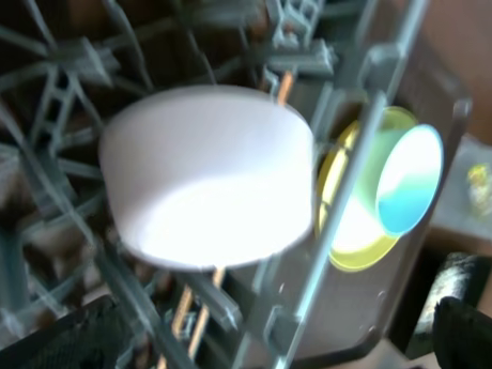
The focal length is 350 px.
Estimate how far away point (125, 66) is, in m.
0.205
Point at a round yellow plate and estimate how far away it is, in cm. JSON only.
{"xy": [351, 262], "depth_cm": 40.8}
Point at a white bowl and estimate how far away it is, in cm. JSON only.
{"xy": [205, 149], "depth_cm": 15.1}
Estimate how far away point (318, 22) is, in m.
0.273
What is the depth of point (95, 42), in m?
0.194
